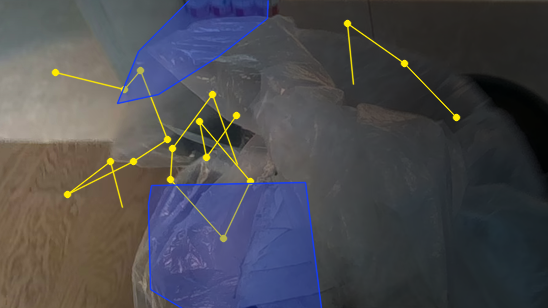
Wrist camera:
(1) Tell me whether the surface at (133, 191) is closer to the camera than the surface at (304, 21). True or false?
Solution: True
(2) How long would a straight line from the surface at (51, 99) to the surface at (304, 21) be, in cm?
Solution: 70.0 centimetres
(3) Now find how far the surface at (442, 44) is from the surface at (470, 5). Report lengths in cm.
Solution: 21.5 centimetres
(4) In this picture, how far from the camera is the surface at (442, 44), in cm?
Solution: 105.4 centimetres
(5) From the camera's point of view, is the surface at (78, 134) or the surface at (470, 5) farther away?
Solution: The surface at (470, 5)
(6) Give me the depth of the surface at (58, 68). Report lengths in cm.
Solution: 106.1 centimetres
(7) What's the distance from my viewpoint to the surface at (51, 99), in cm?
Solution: 100.2 centimetres
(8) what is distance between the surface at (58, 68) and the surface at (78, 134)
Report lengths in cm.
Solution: 25.3 centimetres
